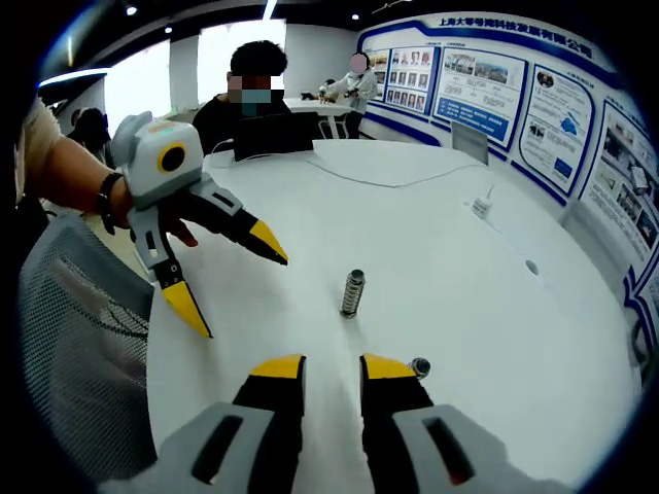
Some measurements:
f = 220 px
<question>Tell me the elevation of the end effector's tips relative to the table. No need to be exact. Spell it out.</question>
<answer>fifty-eight millimetres</answer>
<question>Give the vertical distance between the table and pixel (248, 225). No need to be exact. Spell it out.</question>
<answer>seventy-two millimetres</answer>
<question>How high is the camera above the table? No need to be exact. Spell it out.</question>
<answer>one hundred eighty-eight millimetres</answer>
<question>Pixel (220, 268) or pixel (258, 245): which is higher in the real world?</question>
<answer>pixel (258, 245)</answer>
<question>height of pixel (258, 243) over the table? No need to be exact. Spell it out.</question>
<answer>sixty millimetres</answer>
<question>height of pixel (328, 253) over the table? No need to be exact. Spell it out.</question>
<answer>zero millimetres</answer>
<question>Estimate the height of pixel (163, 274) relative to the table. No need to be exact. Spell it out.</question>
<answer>seventy-seven millimetres</answer>
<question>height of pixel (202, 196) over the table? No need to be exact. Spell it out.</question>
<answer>ninety-nine millimetres</answer>
